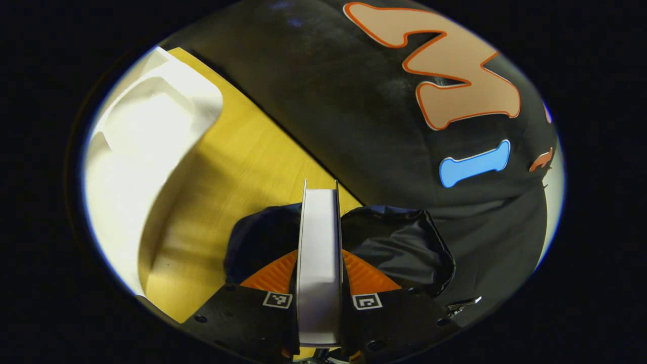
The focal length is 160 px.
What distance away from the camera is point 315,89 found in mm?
256

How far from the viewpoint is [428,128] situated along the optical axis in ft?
0.78

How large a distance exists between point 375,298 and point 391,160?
1.052ft

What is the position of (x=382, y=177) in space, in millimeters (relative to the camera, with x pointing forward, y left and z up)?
(380, -147, 21)

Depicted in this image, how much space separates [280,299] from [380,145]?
33.1cm

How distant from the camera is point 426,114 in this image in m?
0.22

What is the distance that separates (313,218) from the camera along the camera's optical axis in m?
0.13

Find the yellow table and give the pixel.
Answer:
[237,167]

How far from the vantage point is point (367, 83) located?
219mm

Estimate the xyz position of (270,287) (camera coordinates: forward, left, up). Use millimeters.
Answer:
(76, 32, -71)

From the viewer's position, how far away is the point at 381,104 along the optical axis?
0.24 m

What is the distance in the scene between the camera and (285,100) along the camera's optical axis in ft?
0.96

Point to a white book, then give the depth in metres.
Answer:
[319, 253], 0.112 metres

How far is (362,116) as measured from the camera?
11.05 inches

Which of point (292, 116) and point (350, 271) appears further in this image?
point (292, 116)

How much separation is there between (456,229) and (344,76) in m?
0.56

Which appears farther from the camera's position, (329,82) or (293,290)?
(329,82)

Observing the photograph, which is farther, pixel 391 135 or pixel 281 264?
pixel 391 135

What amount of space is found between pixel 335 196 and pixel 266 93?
0.30 metres
